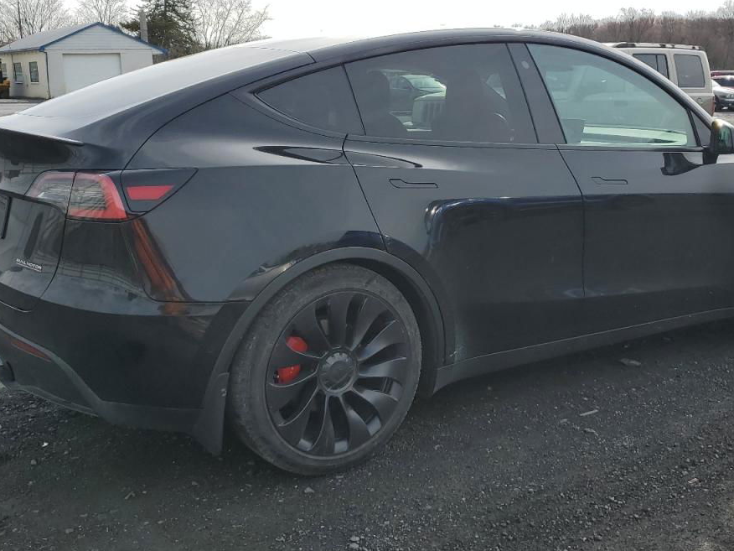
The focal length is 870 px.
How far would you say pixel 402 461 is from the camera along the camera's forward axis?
344cm

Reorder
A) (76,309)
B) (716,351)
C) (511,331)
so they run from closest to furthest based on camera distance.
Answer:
(76,309)
(511,331)
(716,351)

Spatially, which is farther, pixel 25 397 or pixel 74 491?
pixel 25 397

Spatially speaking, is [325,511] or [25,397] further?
[25,397]

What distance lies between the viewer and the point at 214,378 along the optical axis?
2.97m

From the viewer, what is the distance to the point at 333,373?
3.22m

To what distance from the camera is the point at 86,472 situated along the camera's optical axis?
3.36 meters

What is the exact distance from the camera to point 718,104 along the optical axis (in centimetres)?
3572

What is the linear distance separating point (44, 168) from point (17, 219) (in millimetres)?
277

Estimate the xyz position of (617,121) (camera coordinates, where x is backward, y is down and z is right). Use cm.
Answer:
(-410, -74, 120)

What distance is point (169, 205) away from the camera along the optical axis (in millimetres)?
2867

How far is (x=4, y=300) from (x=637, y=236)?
2.68 metres

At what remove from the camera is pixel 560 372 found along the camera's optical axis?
437 centimetres

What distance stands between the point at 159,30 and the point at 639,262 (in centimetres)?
7982

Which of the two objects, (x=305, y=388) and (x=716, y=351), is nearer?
(x=305, y=388)

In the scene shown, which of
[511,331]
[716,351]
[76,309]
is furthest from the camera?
[716,351]

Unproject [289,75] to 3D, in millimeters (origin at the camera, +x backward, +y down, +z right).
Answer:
(-3249, -749, -290)

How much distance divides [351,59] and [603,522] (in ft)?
6.36

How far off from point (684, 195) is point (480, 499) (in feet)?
6.27

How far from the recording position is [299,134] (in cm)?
318

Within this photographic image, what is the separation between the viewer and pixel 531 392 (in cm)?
413

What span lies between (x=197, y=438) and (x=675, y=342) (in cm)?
292

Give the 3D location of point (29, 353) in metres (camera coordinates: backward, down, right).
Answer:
(-3.12, 0.27, -1.19)
